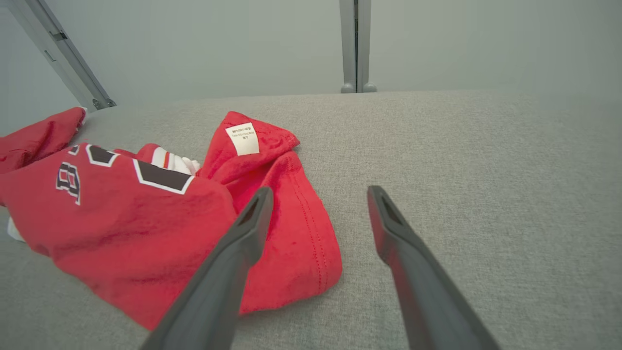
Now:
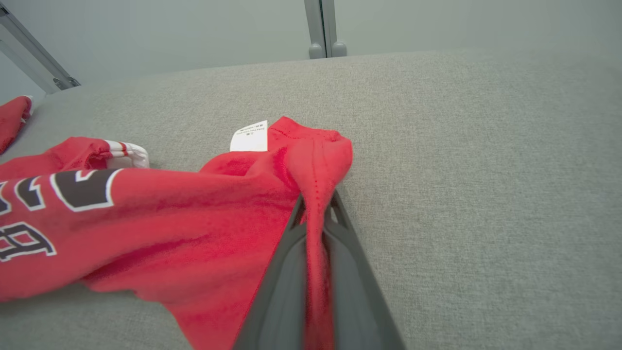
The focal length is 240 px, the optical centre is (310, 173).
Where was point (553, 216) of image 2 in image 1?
out of view
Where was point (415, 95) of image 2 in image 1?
[473, 125]
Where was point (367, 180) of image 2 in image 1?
[446, 197]
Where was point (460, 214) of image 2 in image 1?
[547, 232]
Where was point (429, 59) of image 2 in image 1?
[476, 96]
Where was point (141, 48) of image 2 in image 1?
[183, 78]
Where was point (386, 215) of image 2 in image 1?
[474, 230]
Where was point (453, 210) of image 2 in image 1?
[539, 228]
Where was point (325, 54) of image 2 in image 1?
[356, 94]
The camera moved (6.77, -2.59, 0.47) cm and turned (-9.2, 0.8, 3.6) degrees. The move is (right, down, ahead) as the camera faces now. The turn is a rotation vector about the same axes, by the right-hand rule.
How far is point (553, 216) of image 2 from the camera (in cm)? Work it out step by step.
Match in image 1: out of view, so can't triangulate
Estimated depth ~ 16.7 cm
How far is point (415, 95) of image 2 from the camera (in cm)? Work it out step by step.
Match in image 1: (473, 125)
Lens distortion: small
Without the rotation = (473, 125) rotated by (9.2, -0.8, -3.6) degrees = (471, 73)
Parallax in x = 471 - 415 = 56 px
Pixels from centre = 471 - 310 = 161 px
Depth = (focal length * move right - pixels from centre * move ahead) / parallax = (240 * 6.77 - 161 * 0.47) / 56 = (1624.8 - 75.67) / 56 = 1549.13 / 56 = 27.7 cm
